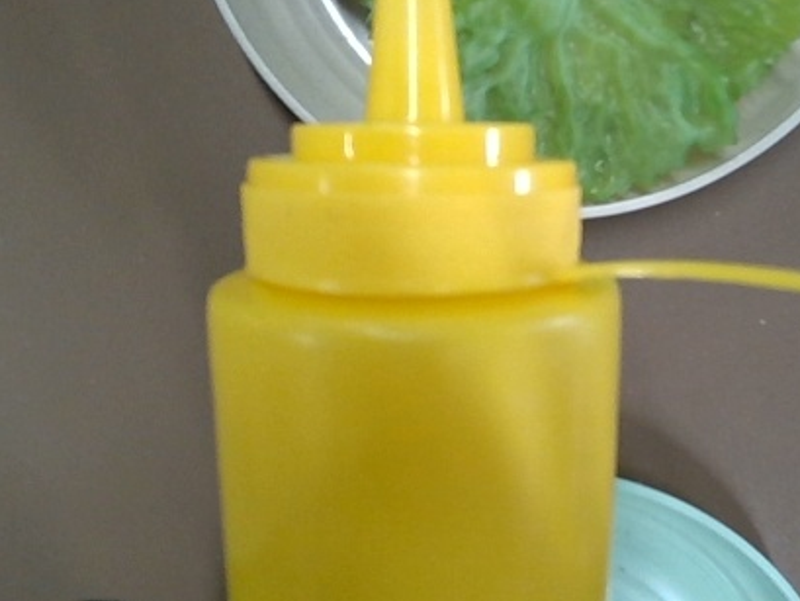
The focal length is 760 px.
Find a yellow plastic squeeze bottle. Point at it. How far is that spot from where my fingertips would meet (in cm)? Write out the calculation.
Where the fingertips would meet: pixel (451, 580), depth ≈ 16.4 cm
Yellow plastic squeeze bottle: pixel (415, 374), depth ≈ 7.4 cm
Ahead = object depth − fingertip depth = 7.4 − 16.4 = -9.0 cm
Right of the fingertips ≈ 0.2 cm
Down from the fingertips ≈ -5.3 cm
Straight-line distance = √(ahead² + right² + down²) = √((-9.0)² + 0.2² + (-5.3)²) = 10.4 cm
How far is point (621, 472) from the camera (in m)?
0.250
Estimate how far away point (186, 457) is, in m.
0.251
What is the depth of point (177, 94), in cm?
23.3
